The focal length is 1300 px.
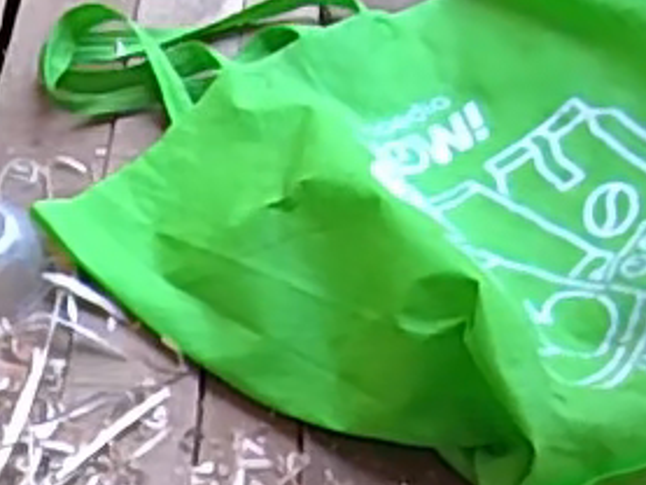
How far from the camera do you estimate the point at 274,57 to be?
100.3cm

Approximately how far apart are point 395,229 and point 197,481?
18.9 centimetres

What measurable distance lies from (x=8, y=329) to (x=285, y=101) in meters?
0.28

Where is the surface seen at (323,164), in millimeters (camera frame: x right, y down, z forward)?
(0, -50, 838)

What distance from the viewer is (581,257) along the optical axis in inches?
33.01

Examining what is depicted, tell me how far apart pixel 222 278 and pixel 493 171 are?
0.22 m

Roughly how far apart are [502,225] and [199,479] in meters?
0.27

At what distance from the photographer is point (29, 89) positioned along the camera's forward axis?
1000 mm

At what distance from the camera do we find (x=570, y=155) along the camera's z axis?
92.3 cm

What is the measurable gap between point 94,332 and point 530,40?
42.6cm

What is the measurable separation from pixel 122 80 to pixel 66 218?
148 millimetres

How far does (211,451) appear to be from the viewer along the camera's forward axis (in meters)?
0.78

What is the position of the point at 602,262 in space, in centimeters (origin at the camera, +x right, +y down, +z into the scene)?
(17.7, 1.3, 83.2)

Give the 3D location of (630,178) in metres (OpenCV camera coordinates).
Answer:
(0.207, -0.043, 0.888)

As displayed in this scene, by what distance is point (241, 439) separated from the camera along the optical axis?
783 millimetres

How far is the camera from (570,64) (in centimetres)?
101.2

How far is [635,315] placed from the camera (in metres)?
0.80

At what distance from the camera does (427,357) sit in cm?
73.9
